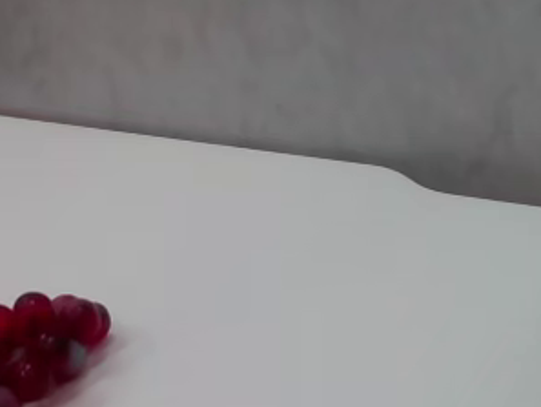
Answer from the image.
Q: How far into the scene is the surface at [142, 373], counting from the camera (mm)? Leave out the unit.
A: 494
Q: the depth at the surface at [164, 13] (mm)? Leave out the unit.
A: 738
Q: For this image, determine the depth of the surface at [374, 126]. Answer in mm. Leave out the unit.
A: 678
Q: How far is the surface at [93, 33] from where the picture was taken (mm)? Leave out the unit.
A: 788
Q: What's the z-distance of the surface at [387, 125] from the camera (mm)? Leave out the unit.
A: 671
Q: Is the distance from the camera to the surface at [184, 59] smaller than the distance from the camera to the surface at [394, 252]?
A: Nope
